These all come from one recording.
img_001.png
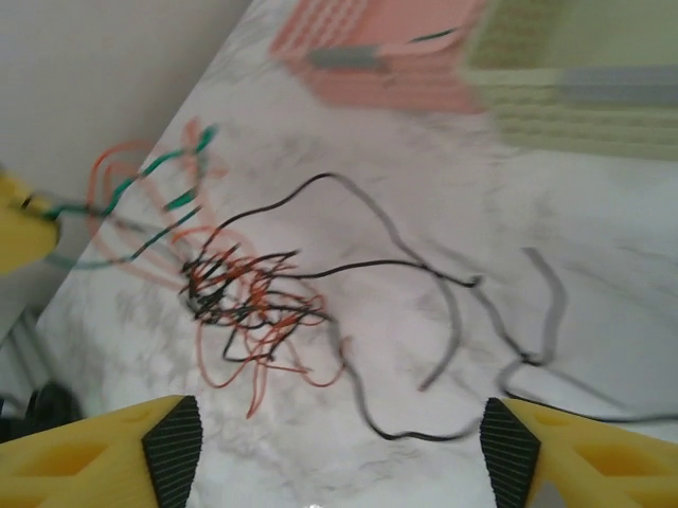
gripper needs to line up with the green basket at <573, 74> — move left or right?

right

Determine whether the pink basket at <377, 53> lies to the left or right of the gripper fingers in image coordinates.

right

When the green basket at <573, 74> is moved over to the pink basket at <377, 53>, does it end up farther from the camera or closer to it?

farther

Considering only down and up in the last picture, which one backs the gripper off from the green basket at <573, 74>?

down

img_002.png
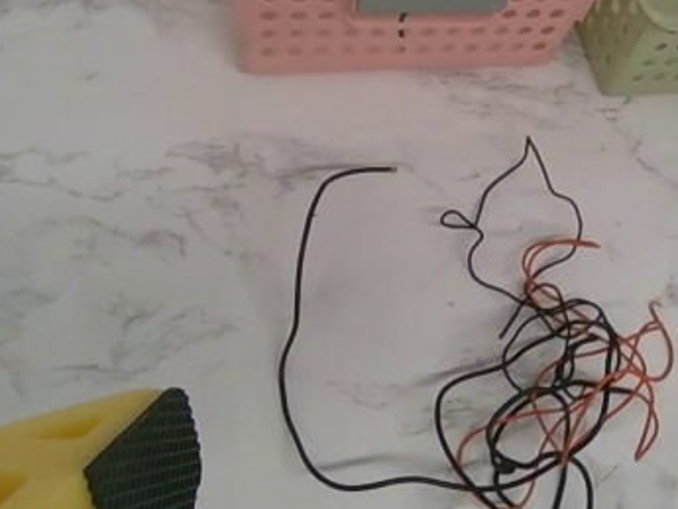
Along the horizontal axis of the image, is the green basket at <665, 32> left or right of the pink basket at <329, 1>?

right

